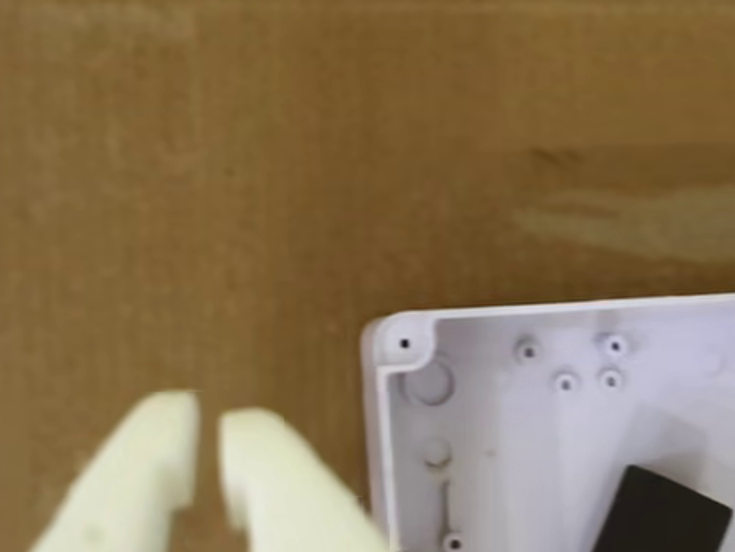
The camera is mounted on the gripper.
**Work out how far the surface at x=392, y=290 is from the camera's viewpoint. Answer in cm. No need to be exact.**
It's about 33 centimeters away.

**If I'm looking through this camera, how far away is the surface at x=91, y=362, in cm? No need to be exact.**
The camera is 32 centimeters from the surface at x=91, y=362.

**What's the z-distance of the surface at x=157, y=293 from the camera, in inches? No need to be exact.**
That's 13 inches.

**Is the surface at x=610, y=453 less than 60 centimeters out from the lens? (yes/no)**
yes

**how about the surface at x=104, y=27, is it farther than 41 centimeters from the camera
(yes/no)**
no

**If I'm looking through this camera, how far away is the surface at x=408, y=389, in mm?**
Estimated at 314 millimeters.

